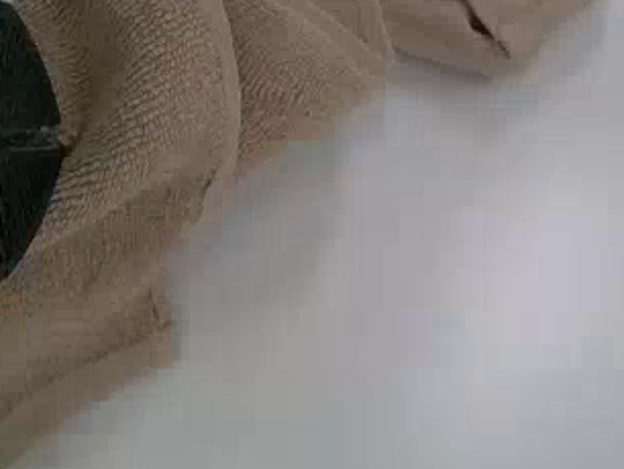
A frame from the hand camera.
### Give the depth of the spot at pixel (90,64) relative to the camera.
Its depth is about 25.0 cm.

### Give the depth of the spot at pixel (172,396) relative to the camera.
Its depth is about 28.9 cm.

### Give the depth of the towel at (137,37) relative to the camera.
Its depth is about 23.9 cm.

